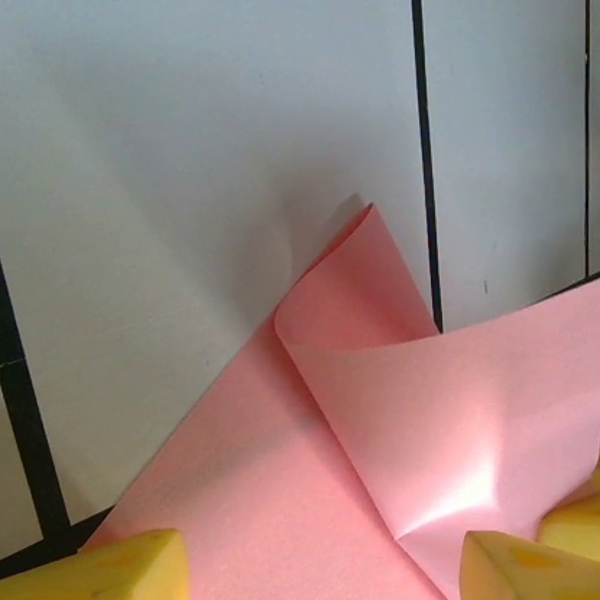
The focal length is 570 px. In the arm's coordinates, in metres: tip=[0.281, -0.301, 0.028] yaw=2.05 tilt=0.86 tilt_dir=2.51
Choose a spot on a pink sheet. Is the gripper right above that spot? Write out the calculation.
Pink sheet: pixel (362, 437)
Spot straight below the gripper: (243, 522)
Error right in the picture ≈ 0.023 m
Error up in the picture ≈ 0.014 m
Picture right, in the arm's axes = (cos(yaw), sin(yaw)) = (cos(2.05), sin(2.05)) = (-0.461, 0.887)
Picture up, in the arm's axes = (-sin(yaw), cos(yaw)) = (-0.887, -0.461)
Move = error right × picture right + error up × picture up = 0.023 × (-0.461, 0.887) + 0.014 × (-0.887, -0.461) = (-0.023, 0.014) m
New position = tip + move = (0.281, -0.301) + (-0.023, 0.014) = (0.258, -0.287) m
Distance to move = √((-0.023)² + 0.014²) = 0.027 m
Lined up (within 0.02 m)? 0.027 ≥ 0.02, so no
